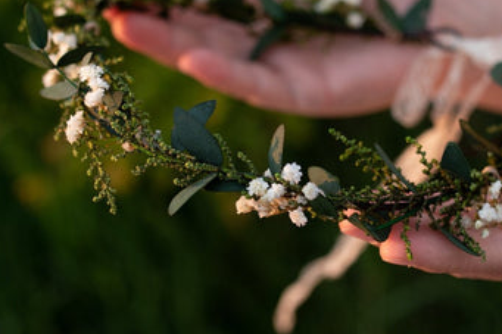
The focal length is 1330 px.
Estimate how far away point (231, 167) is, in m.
0.506
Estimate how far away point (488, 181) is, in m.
0.509
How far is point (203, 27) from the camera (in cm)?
69.0
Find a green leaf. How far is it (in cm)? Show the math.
Position in the image: (195, 139)
Edge pixels: (172, 112), (220, 165)
Apparent span = √((220 - 172)² + (165 - 112)²) = 72 px
Physical span ≈ 2.7 cm
Depth = focal length · physical span / apparent span = 1330 · 2.7 / 72 = 49.9 cm
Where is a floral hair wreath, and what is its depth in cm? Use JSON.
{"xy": [280, 183], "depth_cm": 49.9}
